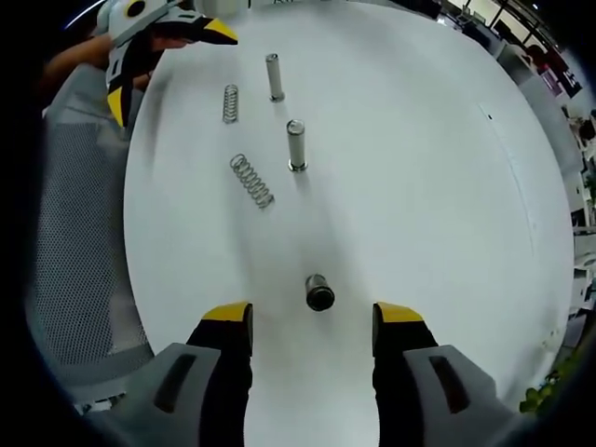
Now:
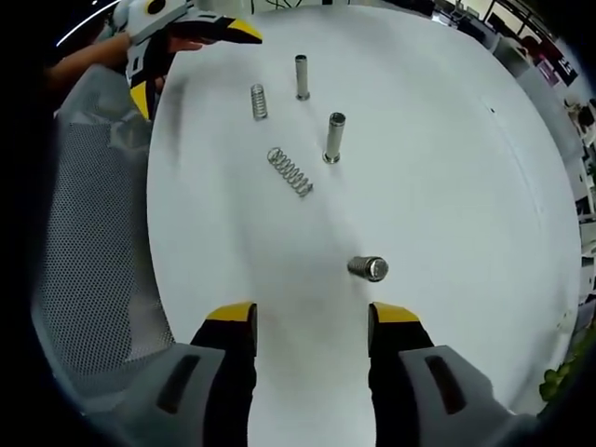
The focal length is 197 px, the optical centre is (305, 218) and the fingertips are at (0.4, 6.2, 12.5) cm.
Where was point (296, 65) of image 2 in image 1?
[267, 65]
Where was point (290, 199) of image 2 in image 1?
[252, 209]
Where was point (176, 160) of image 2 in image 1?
[151, 162]
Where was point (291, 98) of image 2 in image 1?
[265, 99]
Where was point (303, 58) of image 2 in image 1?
[274, 57]
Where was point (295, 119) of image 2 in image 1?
[267, 122]
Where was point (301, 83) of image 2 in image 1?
[274, 84]
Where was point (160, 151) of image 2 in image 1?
[138, 152]
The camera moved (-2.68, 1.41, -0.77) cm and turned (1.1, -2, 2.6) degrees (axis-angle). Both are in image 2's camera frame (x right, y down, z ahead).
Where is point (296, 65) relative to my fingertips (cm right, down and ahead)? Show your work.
In image 1: (267, 65)
Lens distortion: too large to triangulate
Estimated depth ≈ 15.2 cm
Right of the camera ≈ -0.9 cm
Down from the camera ≈ -15.2 cm
Offset = (right, down, depth) - fingertips = (-0.9, -15.2, 15.2) - (0.4, 6.2, 12.5) = (-1.3, -21.4, 2.7) cm
Between the fingers? no
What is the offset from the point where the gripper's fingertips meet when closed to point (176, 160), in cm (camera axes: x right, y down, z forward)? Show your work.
In image 1: (151, 162)
Lens distortion: too large to triangulate
Estimated depth ≈ 18.8 cm
Right of the camera ≈ -15.1 cm
Down from the camera ≈ -6.8 cm
Offset = (right, down, depth) - fingertips = (-15.1, -6.8, 18.8) - (0.4, 6.2, 12.5) = (-15.5, -13.0, 6.3) cm
Between the fingers? no
